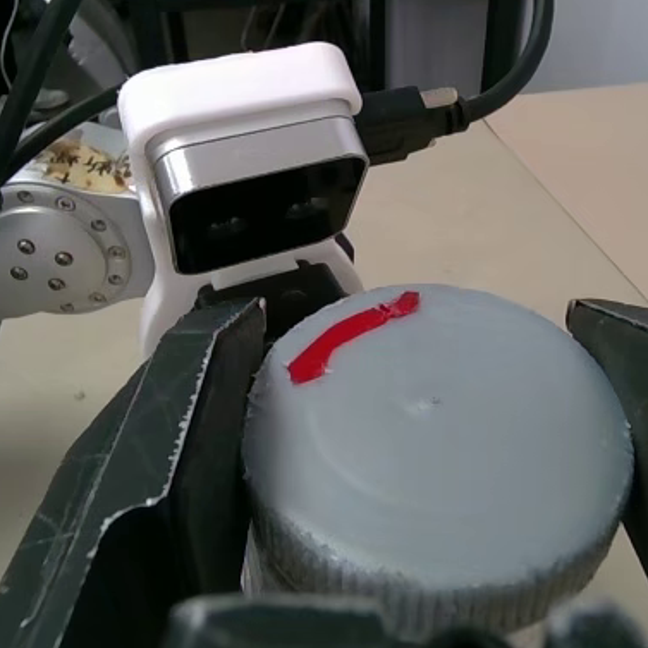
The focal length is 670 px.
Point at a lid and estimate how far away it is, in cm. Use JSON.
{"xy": [439, 442], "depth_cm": 7.6}
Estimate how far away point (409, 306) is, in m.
0.095
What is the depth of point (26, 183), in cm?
21.1
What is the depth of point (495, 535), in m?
0.069
